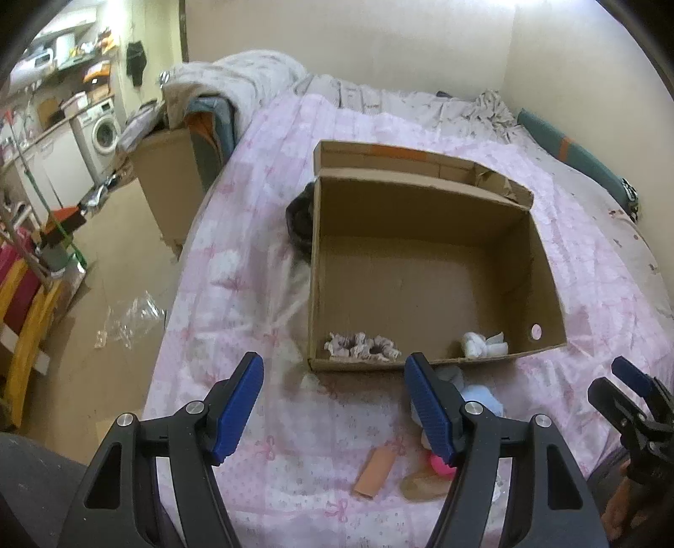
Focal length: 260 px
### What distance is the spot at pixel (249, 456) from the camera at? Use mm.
197 mm

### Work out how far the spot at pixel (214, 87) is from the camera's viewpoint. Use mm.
360 mm

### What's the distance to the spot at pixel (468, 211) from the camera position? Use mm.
284 mm

